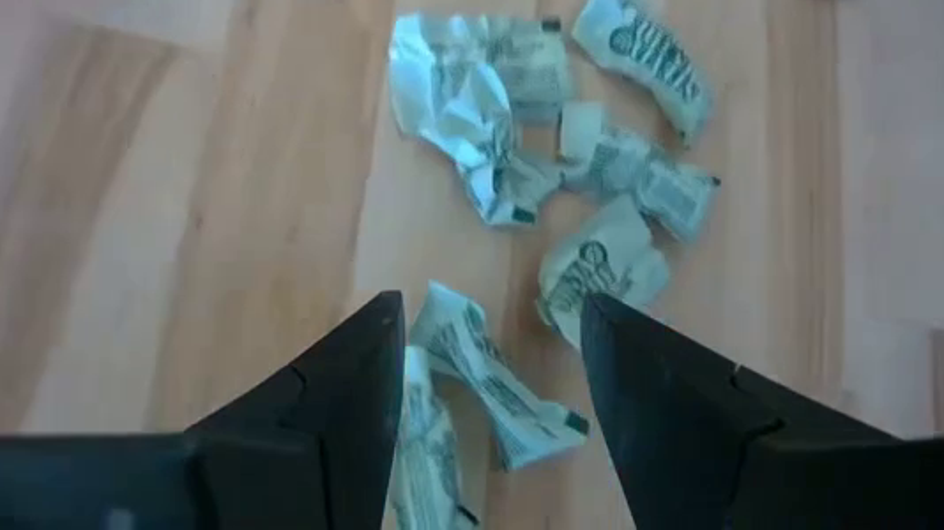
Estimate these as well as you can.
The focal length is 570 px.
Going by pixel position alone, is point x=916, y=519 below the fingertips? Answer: yes
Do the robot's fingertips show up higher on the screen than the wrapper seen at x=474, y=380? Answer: yes
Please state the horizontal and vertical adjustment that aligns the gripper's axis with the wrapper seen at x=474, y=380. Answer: left by 0.2 centimetres, then down by 3.2 centimetres
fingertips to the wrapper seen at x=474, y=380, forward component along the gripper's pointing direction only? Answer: 2.5 centimetres
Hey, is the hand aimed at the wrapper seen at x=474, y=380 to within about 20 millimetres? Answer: no
